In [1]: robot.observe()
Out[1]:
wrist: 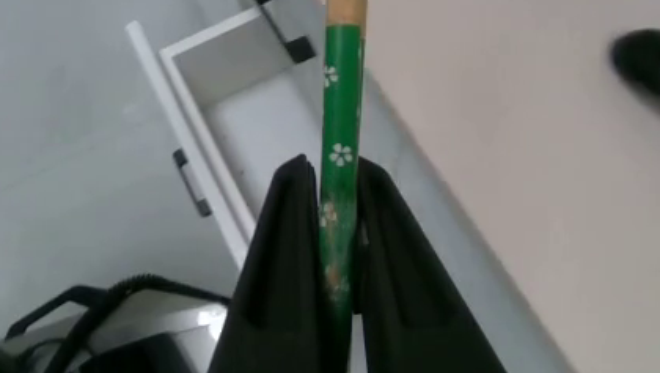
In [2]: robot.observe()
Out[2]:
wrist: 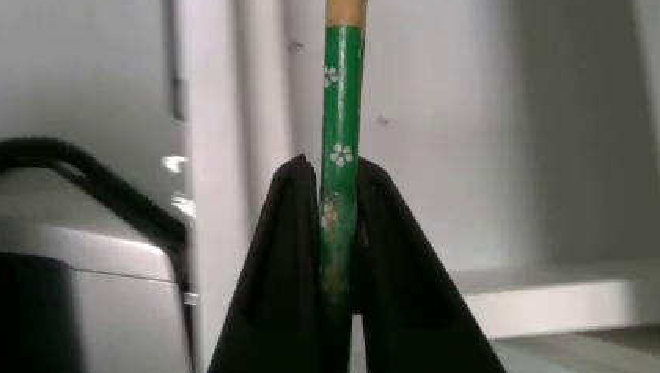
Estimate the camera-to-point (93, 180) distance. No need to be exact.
486 millimetres
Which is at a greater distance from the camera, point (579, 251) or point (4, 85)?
point (4, 85)
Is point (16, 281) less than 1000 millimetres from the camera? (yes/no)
yes
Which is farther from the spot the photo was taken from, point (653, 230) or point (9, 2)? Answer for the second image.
point (9, 2)
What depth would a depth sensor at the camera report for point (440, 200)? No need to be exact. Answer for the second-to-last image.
357 millimetres
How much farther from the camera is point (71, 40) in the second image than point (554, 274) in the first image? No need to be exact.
420 millimetres
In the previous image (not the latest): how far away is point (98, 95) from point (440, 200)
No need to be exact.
1111 millimetres
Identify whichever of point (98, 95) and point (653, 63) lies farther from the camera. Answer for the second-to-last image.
point (98, 95)
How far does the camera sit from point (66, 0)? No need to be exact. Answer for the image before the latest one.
1317 millimetres
